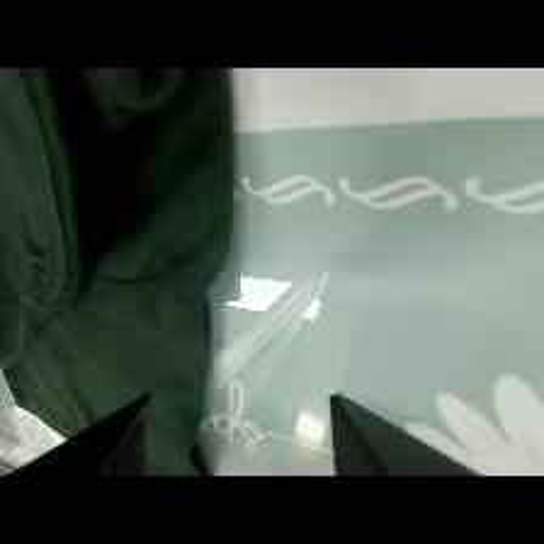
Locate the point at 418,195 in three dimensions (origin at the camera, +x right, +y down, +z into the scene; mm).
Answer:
(51, -30, 154)

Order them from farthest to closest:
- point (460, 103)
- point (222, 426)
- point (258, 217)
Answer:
point (222, 426) > point (258, 217) > point (460, 103)

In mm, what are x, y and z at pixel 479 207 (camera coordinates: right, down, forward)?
(64, -25, 147)

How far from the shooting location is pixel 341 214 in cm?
17.2

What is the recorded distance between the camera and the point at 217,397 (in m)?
0.267

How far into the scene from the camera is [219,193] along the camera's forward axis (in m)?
0.193

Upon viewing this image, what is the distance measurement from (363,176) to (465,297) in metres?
0.046

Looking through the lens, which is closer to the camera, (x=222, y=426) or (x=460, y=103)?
(x=460, y=103)

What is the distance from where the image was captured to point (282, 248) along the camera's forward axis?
0.193m

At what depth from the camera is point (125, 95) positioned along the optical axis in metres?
0.186

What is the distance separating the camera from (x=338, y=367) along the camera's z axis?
0.208 metres

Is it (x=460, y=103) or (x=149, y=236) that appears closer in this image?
(x=460, y=103)

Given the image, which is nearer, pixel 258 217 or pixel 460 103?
pixel 460 103

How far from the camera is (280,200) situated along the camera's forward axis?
18.2 cm

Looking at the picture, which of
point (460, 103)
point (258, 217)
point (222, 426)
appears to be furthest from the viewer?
point (222, 426)

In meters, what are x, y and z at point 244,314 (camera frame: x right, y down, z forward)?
(0.003, 0.004, 0.222)

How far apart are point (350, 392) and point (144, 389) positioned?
0.399ft

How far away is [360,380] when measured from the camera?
205mm

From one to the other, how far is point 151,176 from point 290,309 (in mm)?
70

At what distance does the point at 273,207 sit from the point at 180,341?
89mm

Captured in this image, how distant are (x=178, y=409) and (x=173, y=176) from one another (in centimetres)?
13.3

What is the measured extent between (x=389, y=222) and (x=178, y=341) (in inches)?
4.69

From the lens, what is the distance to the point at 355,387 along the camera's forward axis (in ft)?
0.683
